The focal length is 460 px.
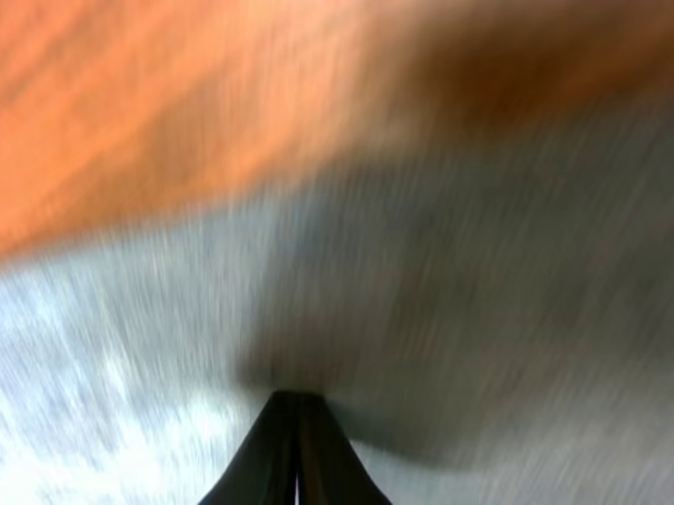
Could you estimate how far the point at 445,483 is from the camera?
0.099 m

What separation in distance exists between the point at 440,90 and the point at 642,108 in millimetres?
27

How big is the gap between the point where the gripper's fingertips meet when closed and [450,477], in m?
0.035

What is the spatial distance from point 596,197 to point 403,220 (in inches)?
1.13

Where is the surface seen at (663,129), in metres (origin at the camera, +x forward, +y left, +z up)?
(0.066, -0.045, 0.017)

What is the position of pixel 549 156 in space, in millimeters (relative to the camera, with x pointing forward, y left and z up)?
(71, -32, 14)

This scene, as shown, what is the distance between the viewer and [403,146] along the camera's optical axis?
0.238ft

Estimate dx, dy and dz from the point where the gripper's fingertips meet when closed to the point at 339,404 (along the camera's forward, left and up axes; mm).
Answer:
(1, -9, 3)

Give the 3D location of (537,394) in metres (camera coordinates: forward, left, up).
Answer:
(0.087, -0.036, -0.026)

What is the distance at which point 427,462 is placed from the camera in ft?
0.320

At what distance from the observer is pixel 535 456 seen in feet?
0.301

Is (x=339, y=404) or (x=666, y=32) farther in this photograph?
(x=339, y=404)

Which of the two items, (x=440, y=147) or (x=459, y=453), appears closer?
(x=440, y=147)

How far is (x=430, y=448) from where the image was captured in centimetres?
9.6

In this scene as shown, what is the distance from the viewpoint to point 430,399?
0.299 ft

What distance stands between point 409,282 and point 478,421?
33 mm

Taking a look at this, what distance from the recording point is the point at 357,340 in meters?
0.088

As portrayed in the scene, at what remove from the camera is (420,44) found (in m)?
0.066

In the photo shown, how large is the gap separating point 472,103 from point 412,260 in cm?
2.7

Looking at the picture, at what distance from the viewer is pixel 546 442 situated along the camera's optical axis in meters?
0.090

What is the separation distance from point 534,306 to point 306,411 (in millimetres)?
43

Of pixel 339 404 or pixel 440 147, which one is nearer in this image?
pixel 440 147

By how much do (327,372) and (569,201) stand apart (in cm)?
5.3
